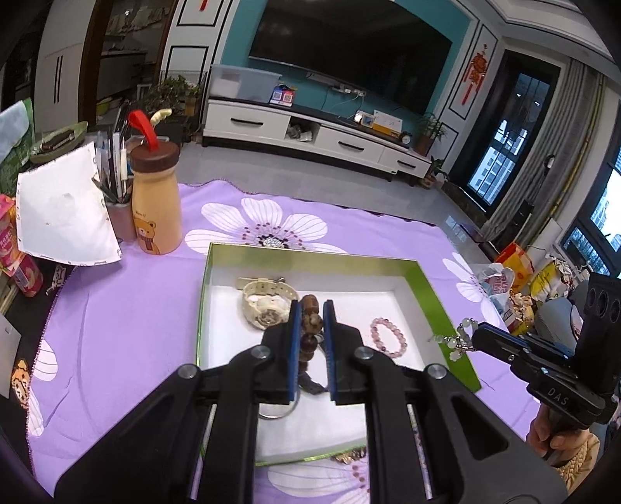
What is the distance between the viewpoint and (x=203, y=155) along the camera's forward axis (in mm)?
1453

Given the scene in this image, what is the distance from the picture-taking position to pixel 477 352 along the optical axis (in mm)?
315

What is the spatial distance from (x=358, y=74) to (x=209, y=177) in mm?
1468

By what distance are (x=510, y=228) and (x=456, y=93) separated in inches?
58.73

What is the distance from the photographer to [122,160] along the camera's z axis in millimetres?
245

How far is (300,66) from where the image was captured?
1.477 m

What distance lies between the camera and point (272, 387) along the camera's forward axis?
67 mm

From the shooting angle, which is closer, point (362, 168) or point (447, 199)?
point (362, 168)

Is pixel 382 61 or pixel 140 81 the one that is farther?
pixel 140 81

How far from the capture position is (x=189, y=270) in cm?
28.0

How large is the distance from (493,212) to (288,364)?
9.049ft

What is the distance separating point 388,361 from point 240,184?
4.534ft

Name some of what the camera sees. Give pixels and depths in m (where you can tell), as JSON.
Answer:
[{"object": "white paper sheet", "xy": [62, 209]}, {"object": "green-rimmed white box", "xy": [421, 281], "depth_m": 0.306}, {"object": "brown wooden bead bracelet", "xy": [311, 322]}, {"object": "bear-print bottle", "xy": [155, 202], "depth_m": 0.235}, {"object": "cream watch", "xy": [266, 302], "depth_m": 0.237}, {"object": "pale green bead bracelet", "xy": [454, 337]}]

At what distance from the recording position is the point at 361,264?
299 mm

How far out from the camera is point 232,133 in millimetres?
1524

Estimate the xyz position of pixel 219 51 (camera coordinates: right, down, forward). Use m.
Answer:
(-0.697, -1.485, 1.266)

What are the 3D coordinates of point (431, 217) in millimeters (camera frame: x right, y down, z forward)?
(1046, -246, 1876)
